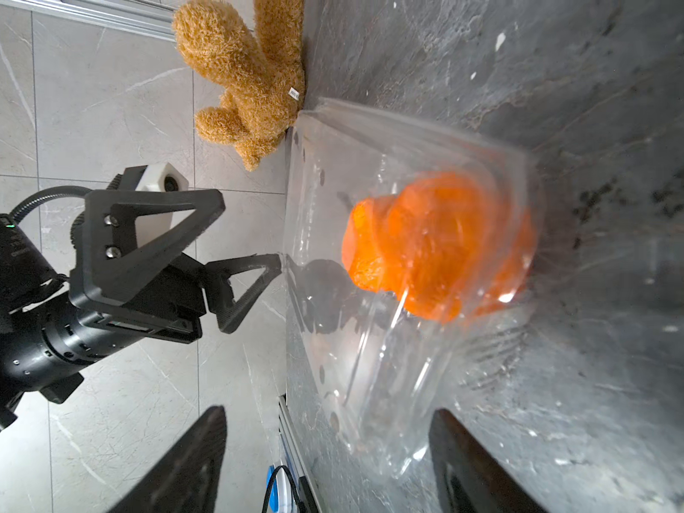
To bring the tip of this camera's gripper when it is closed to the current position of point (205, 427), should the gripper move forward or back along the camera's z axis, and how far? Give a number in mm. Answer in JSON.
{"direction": "back", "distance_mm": 17}

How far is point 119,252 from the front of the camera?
0.15 metres

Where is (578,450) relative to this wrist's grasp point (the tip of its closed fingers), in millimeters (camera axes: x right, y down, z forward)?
(89, 14, 12)

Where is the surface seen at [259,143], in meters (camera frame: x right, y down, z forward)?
(-0.147, -0.186, 0.504)

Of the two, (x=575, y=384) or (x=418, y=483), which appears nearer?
(x=575, y=384)

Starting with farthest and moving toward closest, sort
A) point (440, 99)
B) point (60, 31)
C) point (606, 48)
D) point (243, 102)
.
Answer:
point (60, 31) > point (243, 102) > point (440, 99) > point (606, 48)

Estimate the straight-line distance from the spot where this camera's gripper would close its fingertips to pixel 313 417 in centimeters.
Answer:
36.2

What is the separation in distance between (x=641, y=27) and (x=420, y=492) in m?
0.23

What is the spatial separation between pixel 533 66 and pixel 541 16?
0.67 inches

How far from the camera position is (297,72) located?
406 mm

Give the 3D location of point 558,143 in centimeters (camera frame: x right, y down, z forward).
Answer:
(8.1, -4.0, 11.2)

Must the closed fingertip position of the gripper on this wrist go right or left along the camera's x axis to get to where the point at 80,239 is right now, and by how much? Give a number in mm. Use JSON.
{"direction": "left", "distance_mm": 142}

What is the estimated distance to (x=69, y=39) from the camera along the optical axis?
0.48 metres

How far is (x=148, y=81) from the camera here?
53.2 cm

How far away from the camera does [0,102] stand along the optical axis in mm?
453

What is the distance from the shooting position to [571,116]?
10.8 cm

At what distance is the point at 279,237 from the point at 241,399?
1.127 feet

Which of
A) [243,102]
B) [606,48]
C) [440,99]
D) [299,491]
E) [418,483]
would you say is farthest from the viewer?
[299,491]

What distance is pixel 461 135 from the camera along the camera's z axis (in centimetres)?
15.5

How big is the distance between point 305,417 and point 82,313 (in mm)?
372

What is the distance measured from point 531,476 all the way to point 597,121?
13.1 cm

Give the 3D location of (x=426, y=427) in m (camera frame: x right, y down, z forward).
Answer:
(0.053, 0.101, 0.184)

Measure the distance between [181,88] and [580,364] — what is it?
0.69m

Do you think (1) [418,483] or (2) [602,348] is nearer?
(2) [602,348]

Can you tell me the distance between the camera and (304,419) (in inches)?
17.99

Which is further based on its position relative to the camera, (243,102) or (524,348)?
(243,102)

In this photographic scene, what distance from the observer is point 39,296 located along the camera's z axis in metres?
0.20
